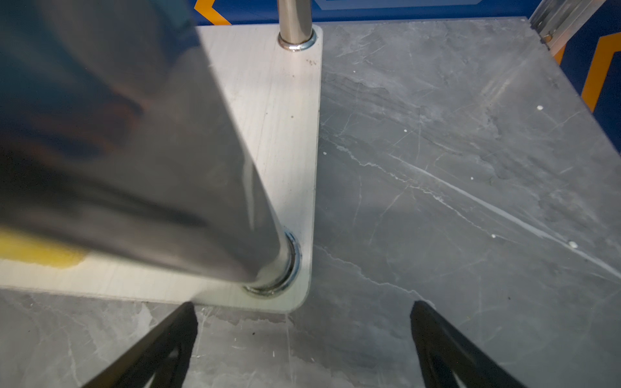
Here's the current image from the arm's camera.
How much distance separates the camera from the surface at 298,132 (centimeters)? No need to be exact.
Maybe 13 centimeters.
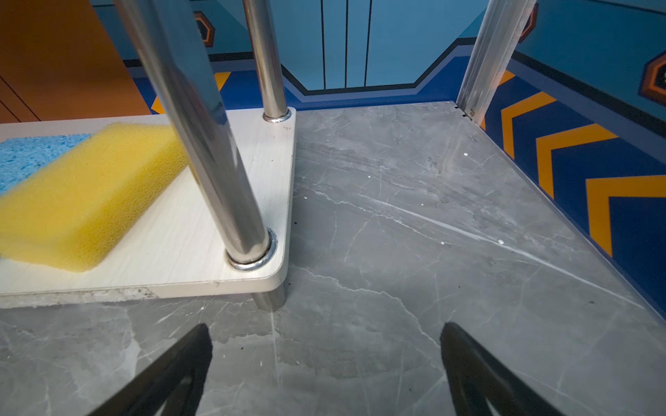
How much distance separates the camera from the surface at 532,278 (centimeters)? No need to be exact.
Maybe 19 centimeters.
